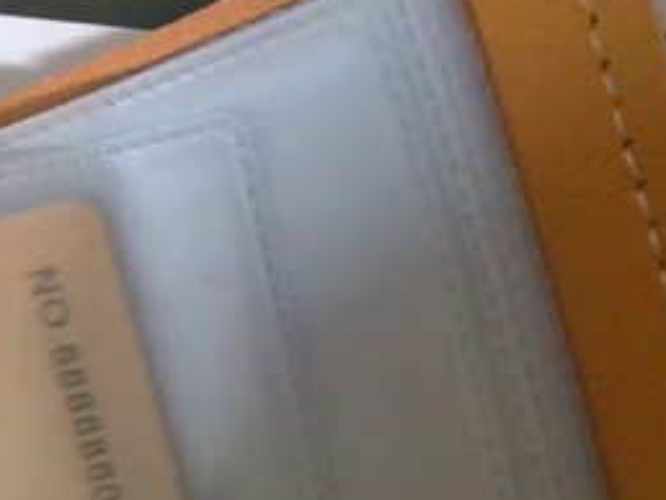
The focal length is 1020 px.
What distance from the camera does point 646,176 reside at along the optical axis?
0.252 ft

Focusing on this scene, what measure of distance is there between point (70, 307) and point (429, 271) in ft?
0.102

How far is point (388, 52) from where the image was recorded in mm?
81

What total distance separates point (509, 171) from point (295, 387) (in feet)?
0.082

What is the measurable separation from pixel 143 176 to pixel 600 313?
3.8cm

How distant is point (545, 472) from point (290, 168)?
0.032 meters

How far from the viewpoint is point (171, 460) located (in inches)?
3.50

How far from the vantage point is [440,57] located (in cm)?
8.0

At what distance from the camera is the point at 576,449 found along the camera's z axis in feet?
0.266

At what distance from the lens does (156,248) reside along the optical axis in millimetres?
87

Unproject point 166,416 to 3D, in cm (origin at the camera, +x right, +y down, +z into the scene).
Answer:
(-1.5, 1.5, 8.8)

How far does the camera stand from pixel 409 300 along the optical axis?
0.272 ft

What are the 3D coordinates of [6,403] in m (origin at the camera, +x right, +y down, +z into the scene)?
(-0.030, 0.014, 0.089)

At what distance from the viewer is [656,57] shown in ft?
0.248

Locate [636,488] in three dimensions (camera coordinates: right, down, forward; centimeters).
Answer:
(2.3, 1.8, 8.0)

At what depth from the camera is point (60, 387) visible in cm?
8.8

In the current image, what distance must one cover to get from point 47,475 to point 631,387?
5.0cm
